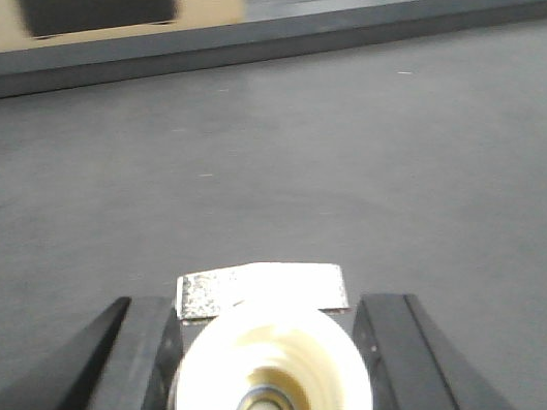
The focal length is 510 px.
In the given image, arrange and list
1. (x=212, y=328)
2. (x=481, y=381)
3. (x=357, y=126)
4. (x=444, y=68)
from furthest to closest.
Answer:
(x=444, y=68) > (x=357, y=126) > (x=212, y=328) > (x=481, y=381)

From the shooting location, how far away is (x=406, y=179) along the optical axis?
69.2cm

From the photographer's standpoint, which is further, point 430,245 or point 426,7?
point 426,7

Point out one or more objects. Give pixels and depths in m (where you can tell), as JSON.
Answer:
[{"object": "silver handle", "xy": [263, 291]}, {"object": "valve", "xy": [270, 381], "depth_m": 0.112}, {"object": "belt", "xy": [353, 145], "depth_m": 0.746}]

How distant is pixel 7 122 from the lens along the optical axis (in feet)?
2.58

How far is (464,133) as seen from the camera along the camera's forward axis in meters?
0.77

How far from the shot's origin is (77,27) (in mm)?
804

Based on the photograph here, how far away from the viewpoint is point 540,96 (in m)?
0.84

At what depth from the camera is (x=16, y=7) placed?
761mm

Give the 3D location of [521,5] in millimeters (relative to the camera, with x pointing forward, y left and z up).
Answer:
(990, -475, 384)

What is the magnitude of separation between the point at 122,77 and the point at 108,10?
11.2cm

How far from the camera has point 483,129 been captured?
77.2 centimetres

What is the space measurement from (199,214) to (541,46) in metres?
0.74

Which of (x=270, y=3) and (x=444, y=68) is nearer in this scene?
(x=444, y=68)

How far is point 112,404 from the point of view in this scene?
83 mm

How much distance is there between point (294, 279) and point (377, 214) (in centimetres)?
50.4

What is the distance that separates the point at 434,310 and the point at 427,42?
616 mm

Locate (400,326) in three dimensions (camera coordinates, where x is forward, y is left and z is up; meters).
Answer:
(0.102, -0.025, -0.024)
